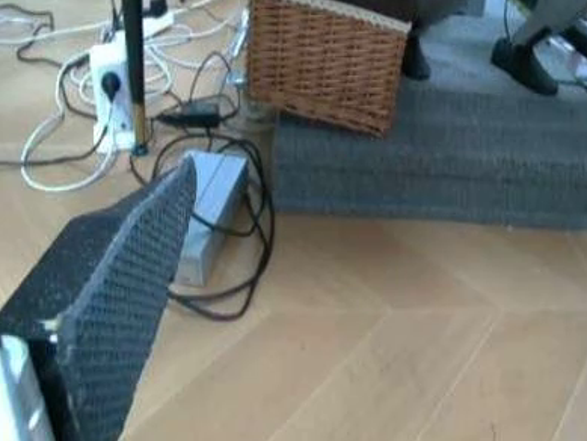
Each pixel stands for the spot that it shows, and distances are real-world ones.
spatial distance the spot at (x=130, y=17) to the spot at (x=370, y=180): 52.3 centimeters.
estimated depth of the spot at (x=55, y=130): 120.6 centimeters.
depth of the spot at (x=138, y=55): 101.7 centimeters.
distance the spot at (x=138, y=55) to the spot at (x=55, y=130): 32.0 centimeters.
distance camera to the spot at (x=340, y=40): 89.2 centimeters.
